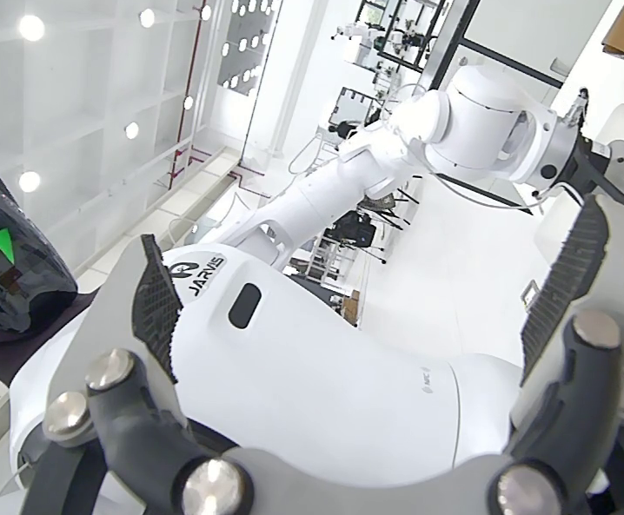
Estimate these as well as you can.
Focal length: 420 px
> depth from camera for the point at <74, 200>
It's about 5391 mm away.
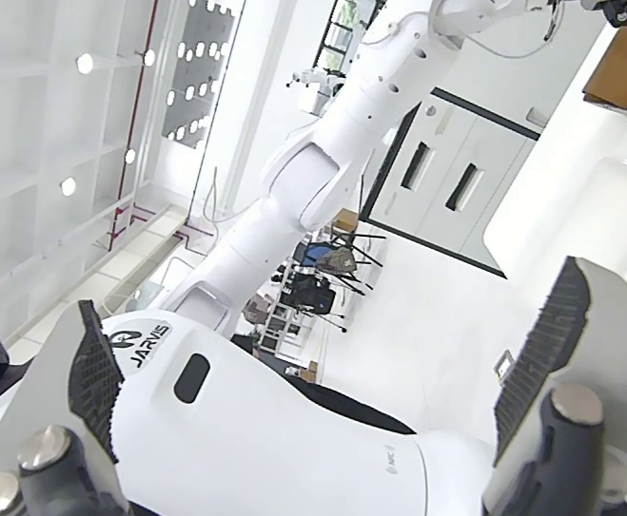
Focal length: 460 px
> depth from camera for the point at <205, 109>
It's about 6525 mm away.
